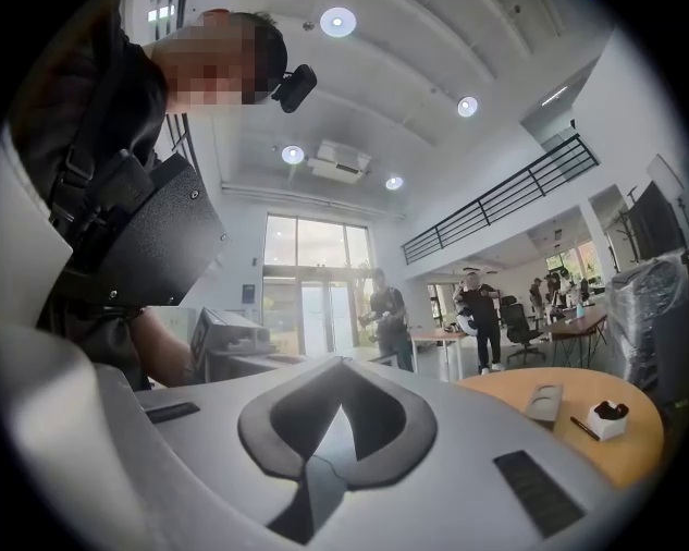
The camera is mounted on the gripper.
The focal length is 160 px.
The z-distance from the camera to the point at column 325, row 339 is 5.5 m.
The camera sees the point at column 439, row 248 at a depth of 5.8 m.
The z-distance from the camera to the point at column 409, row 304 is 6.8 m.
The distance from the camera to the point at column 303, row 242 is 6.0 m.
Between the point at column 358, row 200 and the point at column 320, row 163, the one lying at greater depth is the point at column 358, row 200.
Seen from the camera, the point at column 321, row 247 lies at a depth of 6.3 m.
